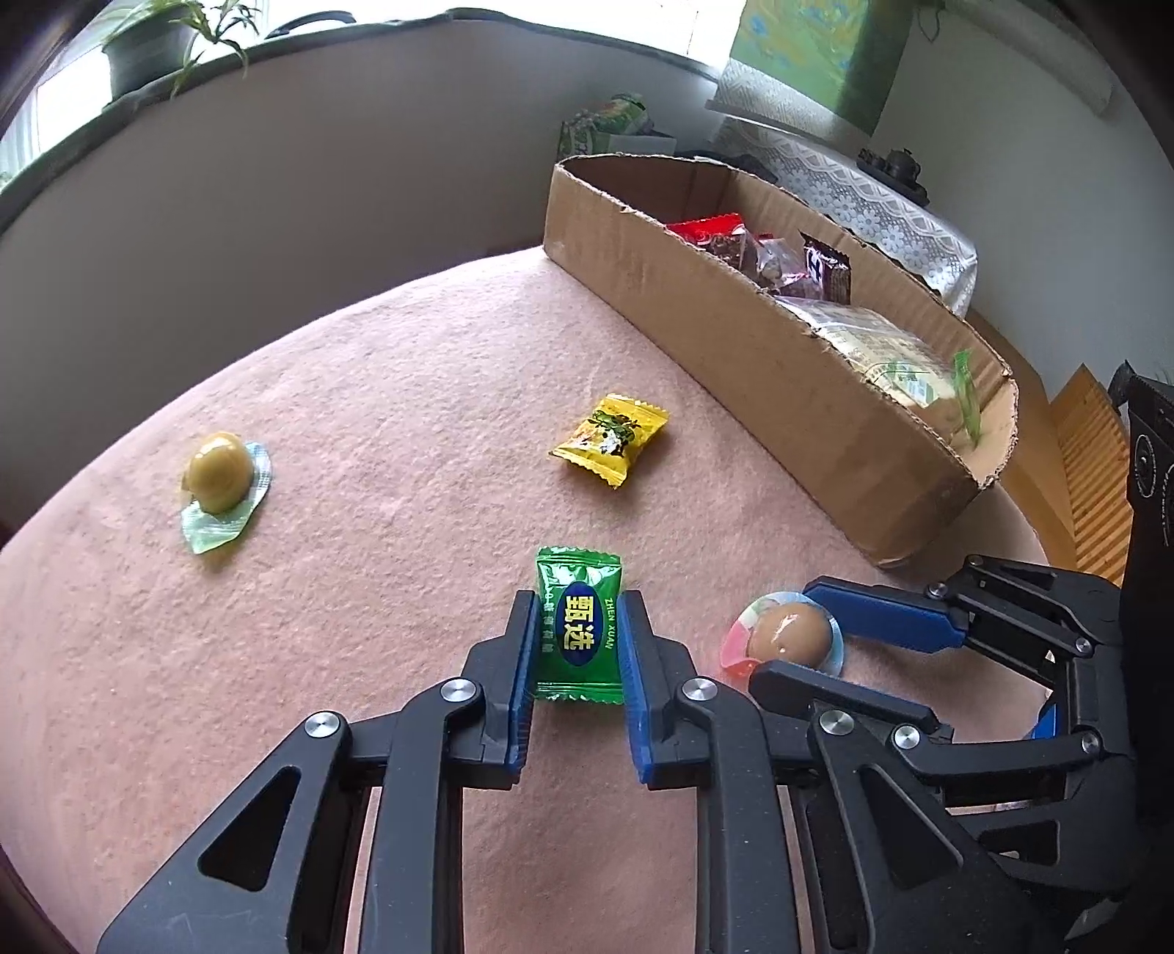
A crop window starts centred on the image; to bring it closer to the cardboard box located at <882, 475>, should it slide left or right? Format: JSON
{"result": "right"}
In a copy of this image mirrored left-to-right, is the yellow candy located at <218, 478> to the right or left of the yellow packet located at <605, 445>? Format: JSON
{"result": "right"}
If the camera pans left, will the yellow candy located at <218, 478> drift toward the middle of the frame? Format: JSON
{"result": "yes"}
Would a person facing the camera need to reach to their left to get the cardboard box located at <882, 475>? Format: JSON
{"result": "yes"}
